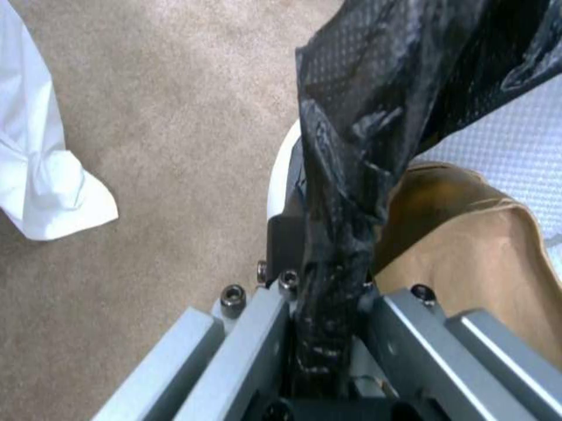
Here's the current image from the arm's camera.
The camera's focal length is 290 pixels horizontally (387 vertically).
Question: Give me the range from the camera to the surface at (x=164, y=111).
Answer: Around 61.5cm.

Question: What is the distance between the surface at (x=62, y=180) and the surface at (x=164, y=111), measured point to point?
Answer: Approximately 22.7cm.

Question: Not the pixel distance, the real one: how far is the surface at (x=150, y=102) from the surface at (x=96, y=121)?
Answer: It's about 11.0cm.

Question: Would you say the surface at (x=62, y=180) or the surface at (x=150, y=102) is farther from the camera?
Answer: The surface at (x=150, y=102) is the farther one.

Question: Find the distance between the surface at (x=158, y=239) and the camera.
Answer: Around 50.3cm.

